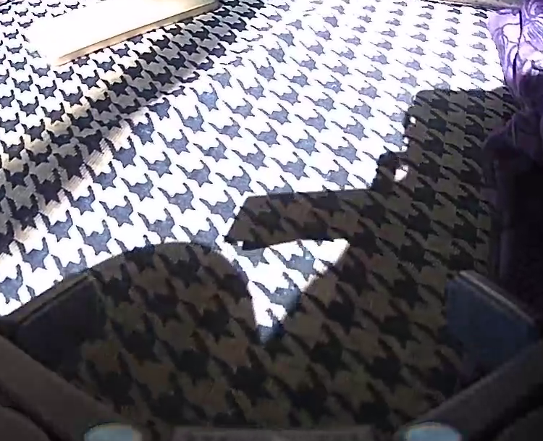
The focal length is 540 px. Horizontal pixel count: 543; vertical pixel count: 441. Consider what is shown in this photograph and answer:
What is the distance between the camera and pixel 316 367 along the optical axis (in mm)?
208

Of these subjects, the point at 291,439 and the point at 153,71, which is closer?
the point at 291,439

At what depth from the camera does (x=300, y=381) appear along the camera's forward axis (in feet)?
0.668

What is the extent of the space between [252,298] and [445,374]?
3.46 inches

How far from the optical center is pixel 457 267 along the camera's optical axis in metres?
0.242

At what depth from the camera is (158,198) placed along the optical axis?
28.0 cm

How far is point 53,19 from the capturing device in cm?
42.2

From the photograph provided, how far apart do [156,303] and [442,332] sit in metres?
0.123

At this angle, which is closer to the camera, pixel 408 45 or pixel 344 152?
pixel 344 152

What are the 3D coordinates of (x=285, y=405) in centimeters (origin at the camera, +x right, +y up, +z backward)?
(0.5, -7.0, -19.6)

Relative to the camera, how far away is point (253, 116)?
0.331 m

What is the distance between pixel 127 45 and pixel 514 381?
0.389 meters

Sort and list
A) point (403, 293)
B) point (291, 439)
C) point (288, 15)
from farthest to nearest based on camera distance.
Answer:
point (288, 15)
point (403, 293)
point (291, 439)

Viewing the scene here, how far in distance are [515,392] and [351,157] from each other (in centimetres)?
23.7

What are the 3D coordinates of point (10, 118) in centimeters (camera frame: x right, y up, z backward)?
(-17.7, 6.5, -33.0)

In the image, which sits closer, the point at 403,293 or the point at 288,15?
the point at 403,293

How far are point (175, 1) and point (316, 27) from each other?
0.439ft

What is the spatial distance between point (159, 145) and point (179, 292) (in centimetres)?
11.1

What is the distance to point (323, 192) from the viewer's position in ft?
0.925

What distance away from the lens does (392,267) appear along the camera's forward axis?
24.4 cm

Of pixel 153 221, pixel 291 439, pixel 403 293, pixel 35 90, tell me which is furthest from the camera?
pixel 35 90

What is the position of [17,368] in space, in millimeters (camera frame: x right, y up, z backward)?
(-42, -26, -80)

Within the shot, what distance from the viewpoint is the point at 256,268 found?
0.245m
